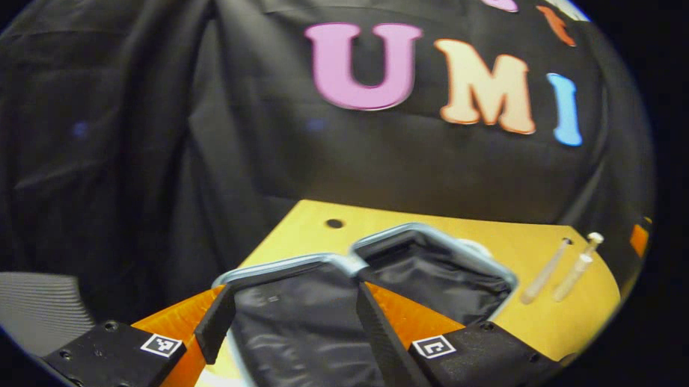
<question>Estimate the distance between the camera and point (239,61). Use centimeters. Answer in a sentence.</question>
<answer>It's roughly 59.8 centimetres from the lens.</answer>
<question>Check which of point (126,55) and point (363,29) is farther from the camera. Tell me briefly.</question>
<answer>Point (363,29), I'd say.</answer>
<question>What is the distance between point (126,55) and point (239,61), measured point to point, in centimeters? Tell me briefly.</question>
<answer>Estimated: 36.7 centimetres.</answer>
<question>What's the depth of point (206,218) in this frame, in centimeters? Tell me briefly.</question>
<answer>Roughly 73.1 centimetres from the viewpoint.</answer>
